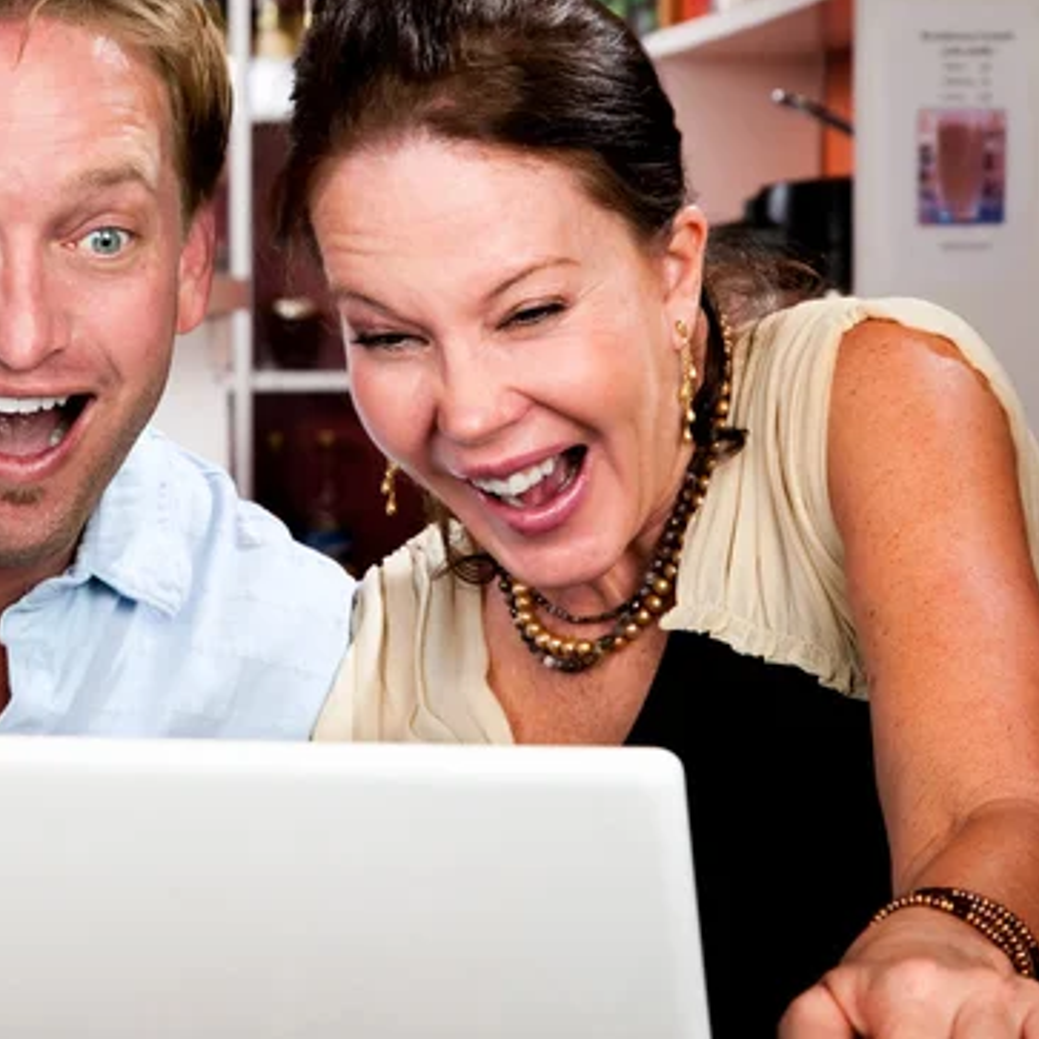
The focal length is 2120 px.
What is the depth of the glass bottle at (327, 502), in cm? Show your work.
Endpoints: (319, 430), (336, 560)
Real span: about 36.1 cm
Span in the image = sqrt((336 - 319)^2 + (560 - 430)^2) = 131 px
Depth = focal length * real span / span in the image = 2120 * 36.1 / 131 = 584.2 cm
